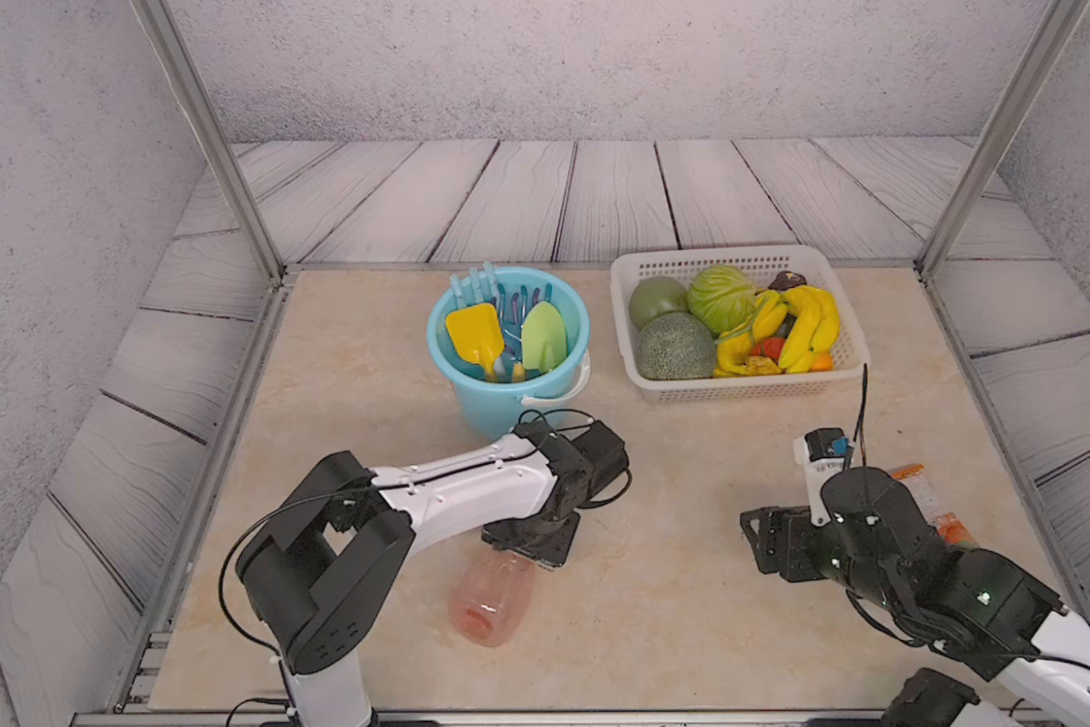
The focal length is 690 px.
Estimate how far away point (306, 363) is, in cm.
111.3
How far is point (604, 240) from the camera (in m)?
1.237
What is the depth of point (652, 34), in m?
0.955
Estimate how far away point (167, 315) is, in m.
0.957
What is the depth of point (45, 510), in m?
0.727
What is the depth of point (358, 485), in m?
0.496
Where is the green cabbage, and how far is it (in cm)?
(721, 298), 100.7 cm
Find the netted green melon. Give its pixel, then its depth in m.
(671, 345), 0.973 m
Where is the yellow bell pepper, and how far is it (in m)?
(733, 349), 1.044 m
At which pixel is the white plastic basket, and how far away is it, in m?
(814, 263), 1.104 m
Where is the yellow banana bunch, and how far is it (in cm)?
(815, 328), 98.8 cm
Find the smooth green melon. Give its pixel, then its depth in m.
(652, 296), 1.090 m
